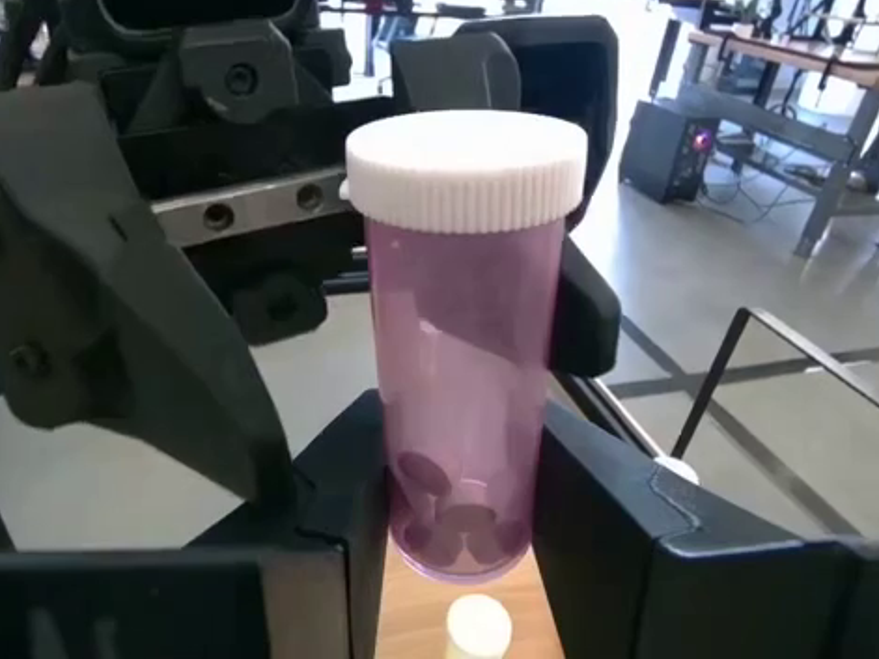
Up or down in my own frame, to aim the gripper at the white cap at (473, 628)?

down

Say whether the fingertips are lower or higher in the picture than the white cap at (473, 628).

higher

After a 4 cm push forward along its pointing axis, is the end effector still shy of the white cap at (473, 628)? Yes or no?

yes

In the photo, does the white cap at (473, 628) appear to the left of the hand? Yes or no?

no

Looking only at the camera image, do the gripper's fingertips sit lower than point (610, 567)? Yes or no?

no

